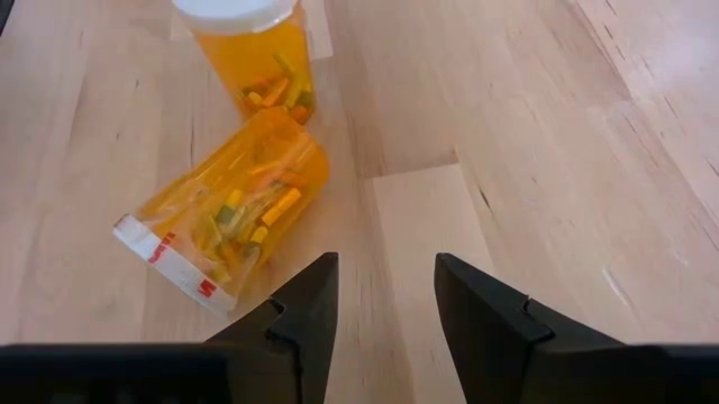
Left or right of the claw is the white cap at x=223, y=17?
Left.
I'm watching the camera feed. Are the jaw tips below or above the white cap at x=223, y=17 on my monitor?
Below.
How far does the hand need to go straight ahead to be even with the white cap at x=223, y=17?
About 3 cm.
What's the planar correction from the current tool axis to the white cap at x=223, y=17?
Left 5 cm and up 7 cm.
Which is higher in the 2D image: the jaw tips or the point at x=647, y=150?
The point at x=647, y=150.
